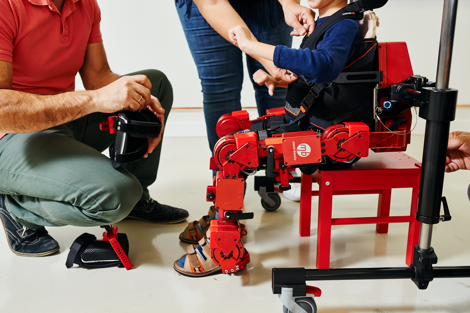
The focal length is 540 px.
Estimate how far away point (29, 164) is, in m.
1.310
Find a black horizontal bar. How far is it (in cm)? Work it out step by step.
Position in the image: (359, 274)
Edge pixels: (305, 275), (414, 272)
Size in the image = sqrt((414 - 305)^2 + (275 - 272)^2) = 109 px
Actual size ≈ 23.8 cm
Distance from the camera = focal length * actual size / size in the image = 540 * 23.8 / 109 = 117.9 cm
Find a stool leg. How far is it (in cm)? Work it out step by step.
Position in the image: (324, 222)
Edge pixels: (322, 268), (326, 176)
Size in the image = sqrt((326 - 322)^2 + (268 - 176)^2) = 92 px
Actual size ≈ 23.1 cm
Distance from the camera = focal length * actual size / size in the image = 540 * 23.1 / 92 = 135.6 cm
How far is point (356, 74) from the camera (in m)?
1.301
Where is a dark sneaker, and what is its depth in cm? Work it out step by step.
Position in the image: (157, 212)
Edge pixels: (131, 210), (189, 215)
Size in the image = sqrt((189 - 131)^2 + (215 - 210)^2) = 58 px
Actual size ≈ 17.6 cm
Distance from the camera = focal length * actual size / size in the image = 540 * 17.6 / 58 = 163.9 cm
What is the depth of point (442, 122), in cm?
108.2
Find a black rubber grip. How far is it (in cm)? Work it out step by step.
Position in the image: (238, 216)
Edge pixels: (225, 216), (253, 216)
Size in the image = 253 - 225 = 28 px
Actual size ≈ 6.7 cm
Distance from the camera = focal length * actual size / size in the image = 540 * 6.7 / 28 = 129.2 cm
